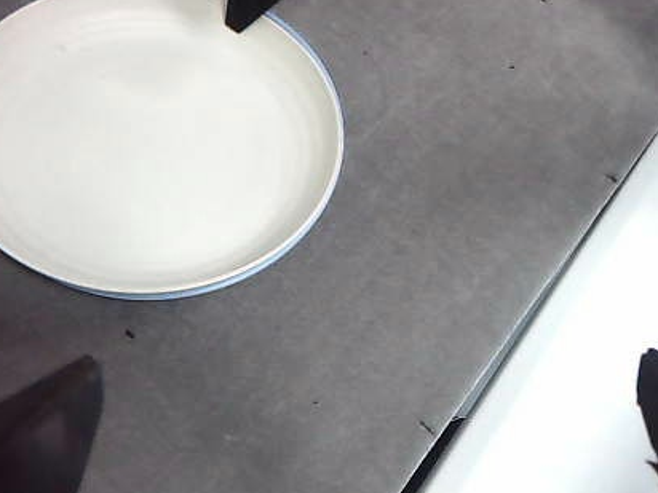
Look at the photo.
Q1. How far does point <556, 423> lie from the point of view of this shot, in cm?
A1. around 39.2 cm

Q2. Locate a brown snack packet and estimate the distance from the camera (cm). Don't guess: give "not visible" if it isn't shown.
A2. not visible

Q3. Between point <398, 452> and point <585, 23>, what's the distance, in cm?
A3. around 36.1 cm

